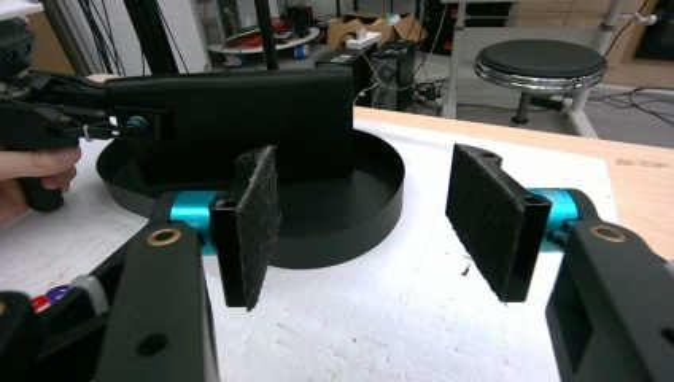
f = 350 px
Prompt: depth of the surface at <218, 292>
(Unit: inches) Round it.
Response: 9 in.

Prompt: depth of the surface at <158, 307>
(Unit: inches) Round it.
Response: 2 in.

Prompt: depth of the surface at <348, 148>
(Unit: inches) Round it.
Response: 12 in.

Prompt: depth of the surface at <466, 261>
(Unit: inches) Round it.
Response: 9 in.

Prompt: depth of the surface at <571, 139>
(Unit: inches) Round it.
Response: 15 in.

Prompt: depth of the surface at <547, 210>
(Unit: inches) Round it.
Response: 3 in.

